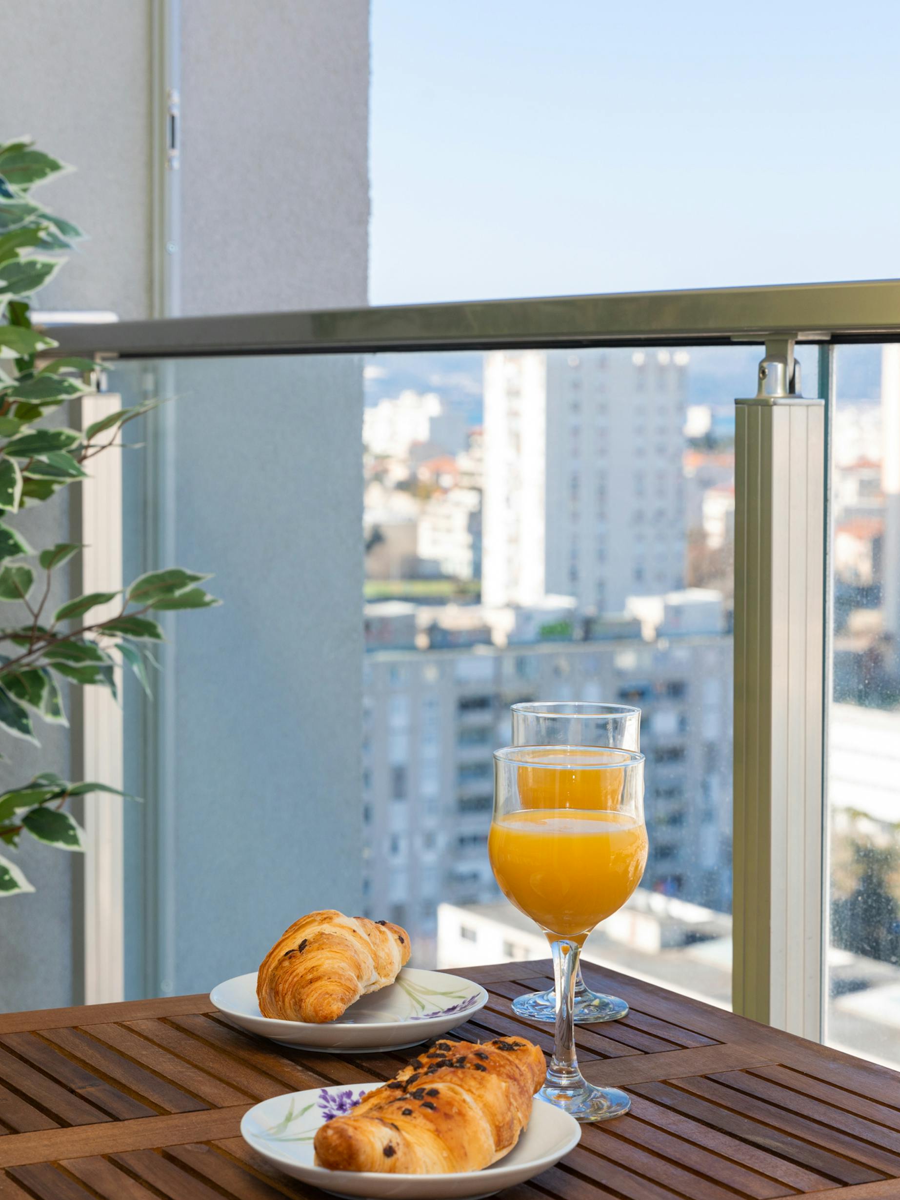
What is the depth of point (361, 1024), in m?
0.97
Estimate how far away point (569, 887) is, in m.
0.90
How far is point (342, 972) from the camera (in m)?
0.96
